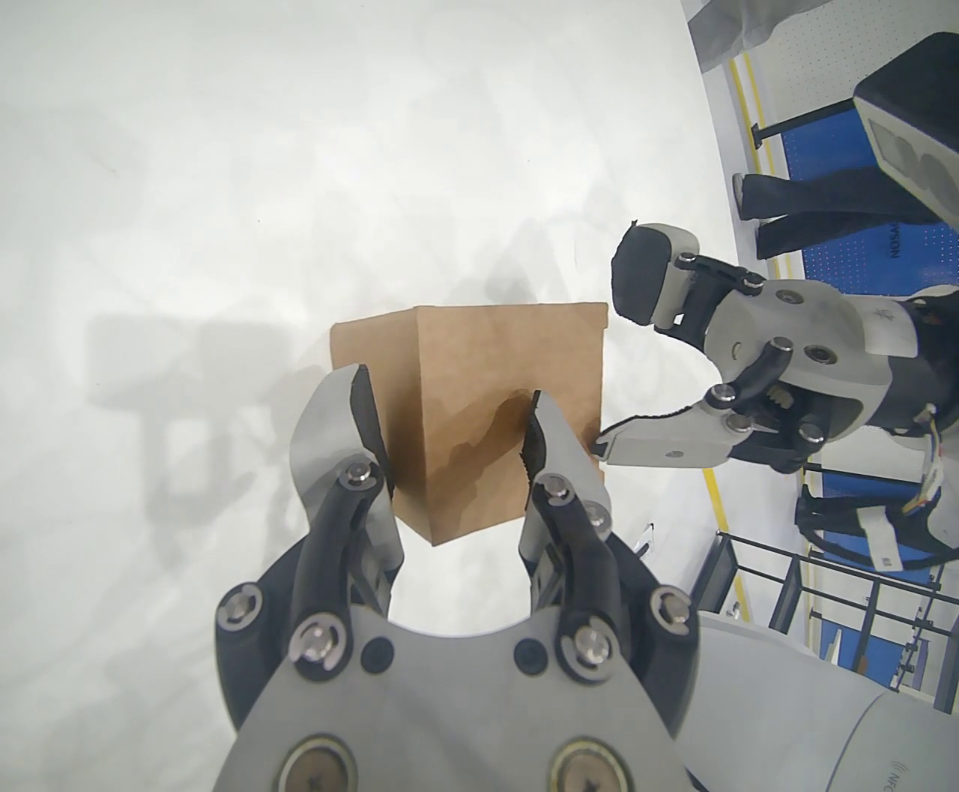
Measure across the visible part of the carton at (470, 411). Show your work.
Real size ≈ 7.9 cm
Edge pixels: (468, 306), (473, 533)
Size in the image = √((473 − 468)² + (533 − 306)²) = 227 px
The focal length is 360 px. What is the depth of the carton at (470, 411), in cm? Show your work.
Distance from the camera = focal length × real size / size in the image = 360 × 7.9 / 227 = 12.5 cm
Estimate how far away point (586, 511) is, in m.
0.088
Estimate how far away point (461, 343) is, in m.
0.115
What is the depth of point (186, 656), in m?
0.142
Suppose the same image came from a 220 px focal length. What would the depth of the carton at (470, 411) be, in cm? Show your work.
Distance from the camera = focal length × real size / size in the image = 220 × 7.9 / 227 = 7.7 cm
